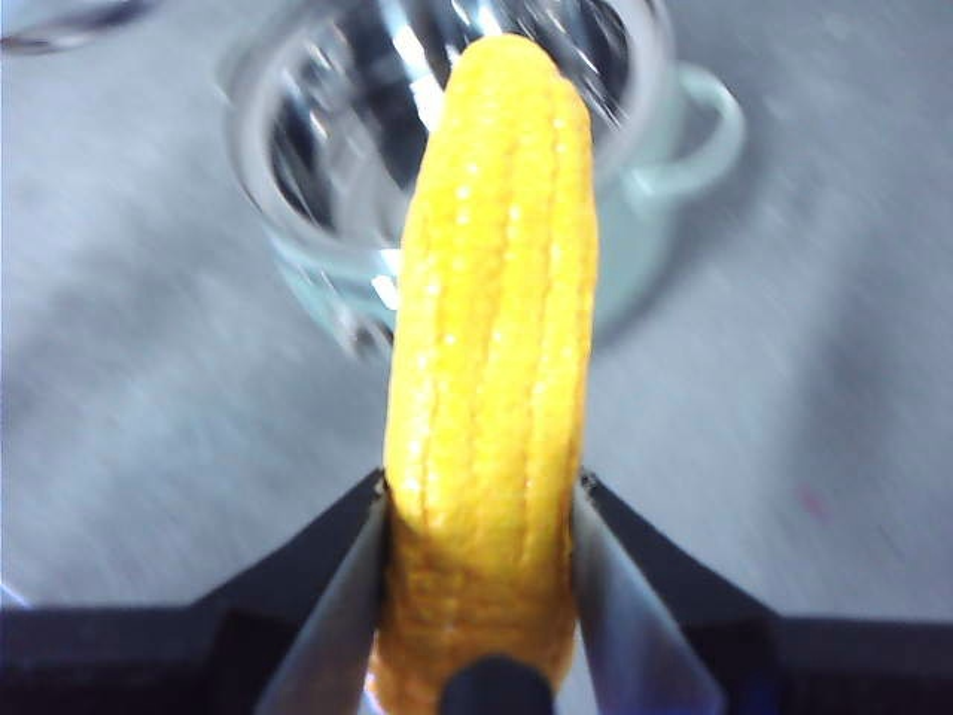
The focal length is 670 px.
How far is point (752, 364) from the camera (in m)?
0.388
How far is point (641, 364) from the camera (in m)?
0.403
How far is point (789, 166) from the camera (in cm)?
44.3
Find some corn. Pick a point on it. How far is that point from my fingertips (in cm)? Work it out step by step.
Where the fingertips would meet: at (487, 484), depth ≈ 13.4 cm
Corn: at (498, 274), depth ≈ 11.4 cm
Forward = object depth − fingertip depth = 11.4 − 13.4 = -2.0 cm
Right of the fingertips ≈ 0.2 cm
Down from the fingertips ≈ -4.0 cm
Distance = √(forward² + right² + down²) = √((-2.0)² + 0.2² + (-4.0)²) = 4.5 cm
